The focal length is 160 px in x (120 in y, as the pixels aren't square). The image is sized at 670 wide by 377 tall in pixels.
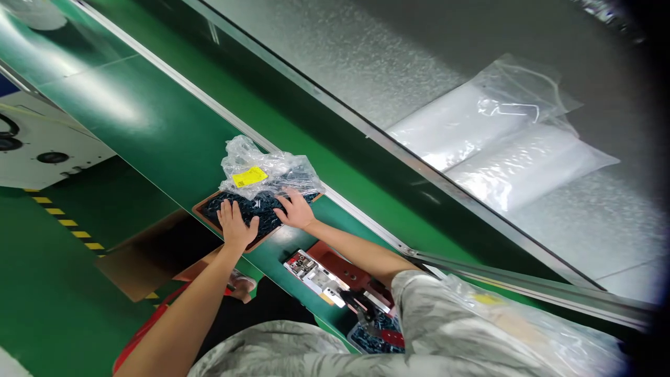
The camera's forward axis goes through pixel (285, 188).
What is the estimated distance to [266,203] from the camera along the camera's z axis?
1.546ft

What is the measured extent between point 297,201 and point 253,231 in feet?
0.52

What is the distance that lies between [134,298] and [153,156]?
33.34 inches

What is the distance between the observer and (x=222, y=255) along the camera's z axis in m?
0.40

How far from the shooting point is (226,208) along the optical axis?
466 millimetres

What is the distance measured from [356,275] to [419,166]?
0.34 m

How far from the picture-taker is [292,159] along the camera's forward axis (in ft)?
1.53

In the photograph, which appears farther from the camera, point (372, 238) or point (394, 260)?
point (372, 238)

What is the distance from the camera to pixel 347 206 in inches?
24.18

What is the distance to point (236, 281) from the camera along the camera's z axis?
3.670 feet

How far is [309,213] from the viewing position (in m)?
0.47

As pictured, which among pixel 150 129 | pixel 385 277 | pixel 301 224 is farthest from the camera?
pixel 150 129

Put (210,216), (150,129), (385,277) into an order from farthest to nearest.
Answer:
1. (150,129)
2. (210,216)
3. (385,277)

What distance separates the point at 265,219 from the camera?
0.49 m

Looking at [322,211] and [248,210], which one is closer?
[248,210]

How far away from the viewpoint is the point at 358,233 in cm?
62.2

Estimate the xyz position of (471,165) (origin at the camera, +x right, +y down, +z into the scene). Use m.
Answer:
(0.317, -0.052, 0.279)

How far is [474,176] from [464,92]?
6.94 inches

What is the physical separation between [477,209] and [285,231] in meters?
0.47

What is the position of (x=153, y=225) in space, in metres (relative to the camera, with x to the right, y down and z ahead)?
(-0.734, 0.268, 0.907)

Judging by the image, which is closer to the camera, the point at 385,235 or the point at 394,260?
the point at 394,260

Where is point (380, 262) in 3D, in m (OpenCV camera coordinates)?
(0.196, 0.202, 0.339)

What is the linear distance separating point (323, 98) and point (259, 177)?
25.7cm
